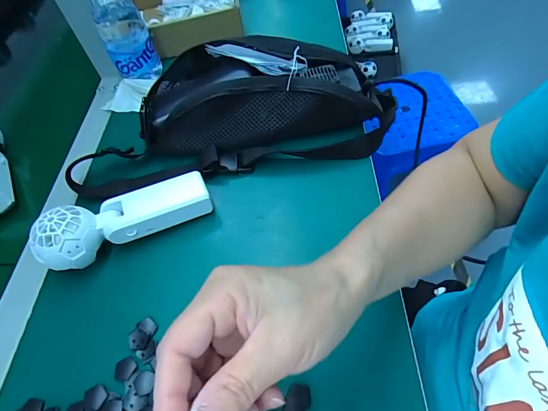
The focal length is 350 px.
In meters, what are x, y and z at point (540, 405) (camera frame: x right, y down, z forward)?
(0.138, 0.104, 0.183)

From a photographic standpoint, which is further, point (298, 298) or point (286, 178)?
point (286, 178)

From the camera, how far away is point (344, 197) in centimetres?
38.5

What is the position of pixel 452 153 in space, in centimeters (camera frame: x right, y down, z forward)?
(14.9, -4.3, 29.5)

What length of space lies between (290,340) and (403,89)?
3.073ft

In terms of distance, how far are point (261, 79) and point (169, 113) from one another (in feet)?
0.365

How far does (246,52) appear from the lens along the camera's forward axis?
0.424 m

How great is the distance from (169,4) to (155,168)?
41.2 centimetres

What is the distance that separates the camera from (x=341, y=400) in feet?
0.877

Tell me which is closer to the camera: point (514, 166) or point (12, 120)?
point (514, 166)

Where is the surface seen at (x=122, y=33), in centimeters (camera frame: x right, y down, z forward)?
(-20.3, -23.1, 47.4)

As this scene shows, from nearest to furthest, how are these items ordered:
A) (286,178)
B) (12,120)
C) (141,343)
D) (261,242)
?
(141,343)
(261,242)
(286,178)
(12,120)

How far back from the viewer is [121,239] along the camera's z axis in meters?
0.350

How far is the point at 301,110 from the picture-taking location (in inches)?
15.53

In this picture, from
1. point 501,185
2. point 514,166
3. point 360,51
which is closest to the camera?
point 514,166

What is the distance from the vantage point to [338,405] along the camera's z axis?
0.871 ft

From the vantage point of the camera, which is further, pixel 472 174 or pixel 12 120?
pixel 12 120

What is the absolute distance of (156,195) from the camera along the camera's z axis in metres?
0.362

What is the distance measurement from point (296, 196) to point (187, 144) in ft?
0.475

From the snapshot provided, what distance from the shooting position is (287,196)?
14.92 inches

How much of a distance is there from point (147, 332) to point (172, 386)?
175 millimetres

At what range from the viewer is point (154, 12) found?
671 mm

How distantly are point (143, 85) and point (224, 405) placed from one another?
48.2 cm
